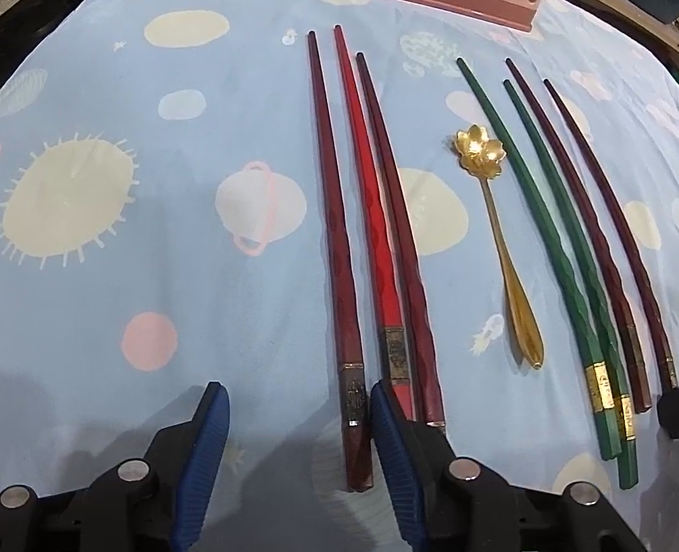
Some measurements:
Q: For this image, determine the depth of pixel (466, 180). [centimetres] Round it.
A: 18 centimetres.
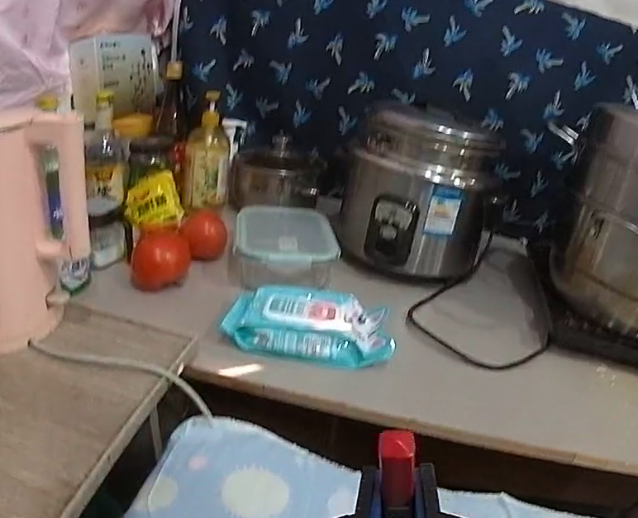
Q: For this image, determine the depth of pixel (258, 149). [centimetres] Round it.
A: 100 centimetres.
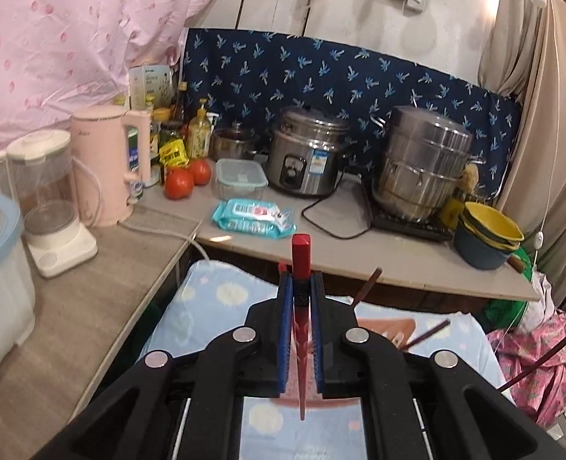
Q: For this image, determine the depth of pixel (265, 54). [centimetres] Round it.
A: 94 centimetres.
